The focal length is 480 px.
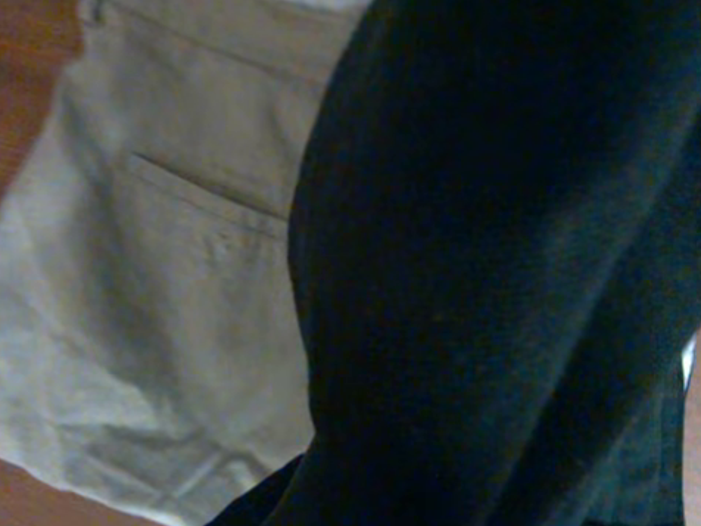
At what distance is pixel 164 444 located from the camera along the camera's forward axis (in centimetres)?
24.7

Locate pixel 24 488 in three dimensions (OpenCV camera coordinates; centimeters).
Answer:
(-19.0, 13.2, 28.4)

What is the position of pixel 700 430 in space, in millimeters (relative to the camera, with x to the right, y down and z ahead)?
(175, 84, 230)

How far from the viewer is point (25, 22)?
307 mm

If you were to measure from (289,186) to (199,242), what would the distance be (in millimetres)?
56

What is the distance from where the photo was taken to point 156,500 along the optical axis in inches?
9.64

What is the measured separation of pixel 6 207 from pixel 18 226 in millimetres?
13

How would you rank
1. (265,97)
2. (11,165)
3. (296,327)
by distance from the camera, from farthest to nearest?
(11,165)
(265,97)
(296,327)

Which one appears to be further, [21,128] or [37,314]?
[21,128]

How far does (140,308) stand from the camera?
10.17 inches

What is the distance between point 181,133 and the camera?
26.0 centimetres

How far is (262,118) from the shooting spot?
255 millimetres

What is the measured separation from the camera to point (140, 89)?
10.36 inches

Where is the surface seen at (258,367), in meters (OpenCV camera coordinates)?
(-0.045, 0.052, 0.239)

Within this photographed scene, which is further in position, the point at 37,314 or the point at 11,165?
the point at 11,165

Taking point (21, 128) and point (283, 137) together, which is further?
point (21, 128)

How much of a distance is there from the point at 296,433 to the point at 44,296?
6.02 inches

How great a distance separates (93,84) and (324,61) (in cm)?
12.8

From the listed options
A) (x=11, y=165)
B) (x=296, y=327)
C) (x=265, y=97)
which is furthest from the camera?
(x=11, y=165)

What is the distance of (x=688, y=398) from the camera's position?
23.2 centimetres

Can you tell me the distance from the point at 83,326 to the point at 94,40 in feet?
0.51

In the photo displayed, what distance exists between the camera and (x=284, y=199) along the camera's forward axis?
246 mm

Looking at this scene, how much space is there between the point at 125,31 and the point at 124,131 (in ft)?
0.18
